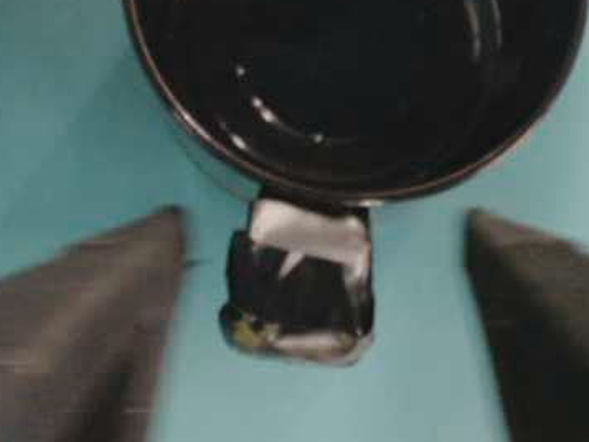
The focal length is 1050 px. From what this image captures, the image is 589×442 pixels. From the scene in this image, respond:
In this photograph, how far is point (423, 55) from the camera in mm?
199

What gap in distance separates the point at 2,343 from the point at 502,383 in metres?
0.070

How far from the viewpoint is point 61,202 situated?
218mm

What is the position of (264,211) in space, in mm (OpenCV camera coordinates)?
(-4, -1, 155)

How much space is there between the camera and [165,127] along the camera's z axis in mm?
220

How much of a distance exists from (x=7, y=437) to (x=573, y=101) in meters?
0.163

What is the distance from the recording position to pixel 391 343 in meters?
0.220

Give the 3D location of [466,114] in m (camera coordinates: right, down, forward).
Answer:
(0.032, -0.020, 0.193)

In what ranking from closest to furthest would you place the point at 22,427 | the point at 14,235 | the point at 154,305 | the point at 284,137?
the point at 22,427, the point at 154,305, the point at 284,137, the point at 14,235

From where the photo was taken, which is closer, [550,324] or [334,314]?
[550,324]

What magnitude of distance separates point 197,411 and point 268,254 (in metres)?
0.074

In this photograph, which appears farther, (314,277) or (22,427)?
(314,277)

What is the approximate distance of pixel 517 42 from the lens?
182mm

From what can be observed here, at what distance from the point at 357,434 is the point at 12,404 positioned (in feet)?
0.425

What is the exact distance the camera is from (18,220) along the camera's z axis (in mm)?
217

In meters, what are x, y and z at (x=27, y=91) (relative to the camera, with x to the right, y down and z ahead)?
(-0.055, -0.027, 0.219)

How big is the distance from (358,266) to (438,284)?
0.071 meters

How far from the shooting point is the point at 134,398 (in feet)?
0.470

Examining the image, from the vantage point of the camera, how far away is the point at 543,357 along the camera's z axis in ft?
0.415

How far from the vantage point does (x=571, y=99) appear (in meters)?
0.227

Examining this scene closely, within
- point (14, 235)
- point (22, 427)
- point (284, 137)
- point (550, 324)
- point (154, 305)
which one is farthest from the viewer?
point (14, 235)

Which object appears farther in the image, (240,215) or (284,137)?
(240,215)
